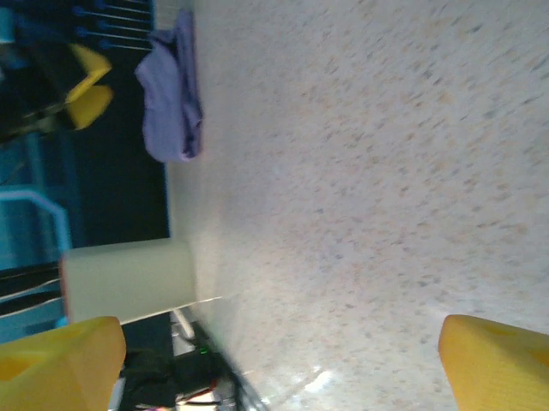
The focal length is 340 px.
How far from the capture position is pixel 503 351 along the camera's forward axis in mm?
69

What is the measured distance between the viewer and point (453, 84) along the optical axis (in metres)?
0.16

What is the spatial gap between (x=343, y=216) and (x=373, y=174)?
4.2 centimetres

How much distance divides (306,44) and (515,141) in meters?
0.17

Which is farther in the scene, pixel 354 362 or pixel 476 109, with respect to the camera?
pixel 354 362

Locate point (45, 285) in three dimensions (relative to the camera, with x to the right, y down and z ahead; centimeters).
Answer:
(-37.9, 12.7, 54.7)

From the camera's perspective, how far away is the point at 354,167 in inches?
8.83

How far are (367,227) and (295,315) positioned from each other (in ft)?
0.45

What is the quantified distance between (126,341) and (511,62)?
0.88 m

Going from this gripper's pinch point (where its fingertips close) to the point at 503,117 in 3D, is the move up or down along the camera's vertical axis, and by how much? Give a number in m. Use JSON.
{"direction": "up", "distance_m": 0.074}

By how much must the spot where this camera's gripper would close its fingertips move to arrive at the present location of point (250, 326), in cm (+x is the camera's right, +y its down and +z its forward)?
(-3.3, 11.0, 31.8)

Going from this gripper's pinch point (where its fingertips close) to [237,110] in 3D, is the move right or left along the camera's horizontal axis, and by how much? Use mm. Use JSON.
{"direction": "left", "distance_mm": 44}

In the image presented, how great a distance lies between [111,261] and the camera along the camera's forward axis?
1.787 ft

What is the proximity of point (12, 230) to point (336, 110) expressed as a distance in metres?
0.70

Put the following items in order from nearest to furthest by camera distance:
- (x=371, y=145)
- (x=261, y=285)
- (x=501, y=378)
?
(x=501, y=378), (x=371, y=145), (x=261, y=285)

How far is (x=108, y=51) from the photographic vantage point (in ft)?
2.24

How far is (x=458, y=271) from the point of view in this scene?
16.9cm

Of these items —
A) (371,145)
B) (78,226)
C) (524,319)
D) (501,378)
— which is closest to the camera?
(501,378)

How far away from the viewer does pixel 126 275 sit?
0.56 metres

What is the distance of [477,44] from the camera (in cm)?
14.9

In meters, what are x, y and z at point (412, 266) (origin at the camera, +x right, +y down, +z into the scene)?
(0.079, 0.033, 0.193)

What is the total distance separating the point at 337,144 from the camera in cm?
23.6

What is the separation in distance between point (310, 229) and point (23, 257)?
2.177 feet

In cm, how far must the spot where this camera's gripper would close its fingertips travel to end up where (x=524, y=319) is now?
12.0

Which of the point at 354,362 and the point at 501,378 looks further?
the point at 354,362

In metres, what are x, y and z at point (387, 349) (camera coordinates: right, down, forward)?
(0.073, 0.092, 0.218)

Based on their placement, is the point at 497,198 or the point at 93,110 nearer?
the point at 497,198
